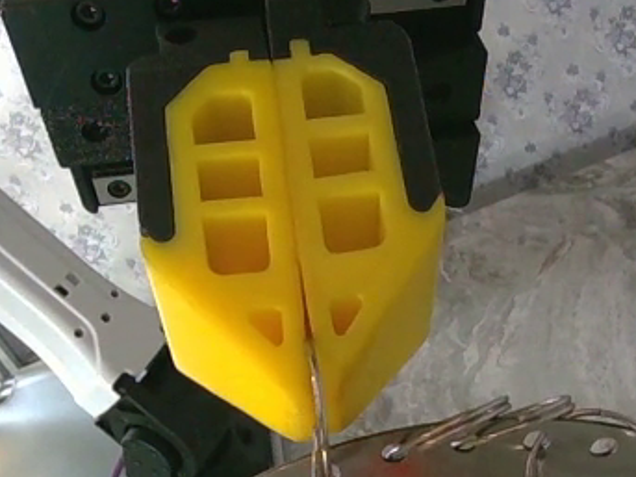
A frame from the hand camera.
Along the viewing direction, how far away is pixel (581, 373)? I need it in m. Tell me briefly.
The distance between the lens and pixel (581, 373) is 0.507 metres.
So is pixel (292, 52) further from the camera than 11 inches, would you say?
No
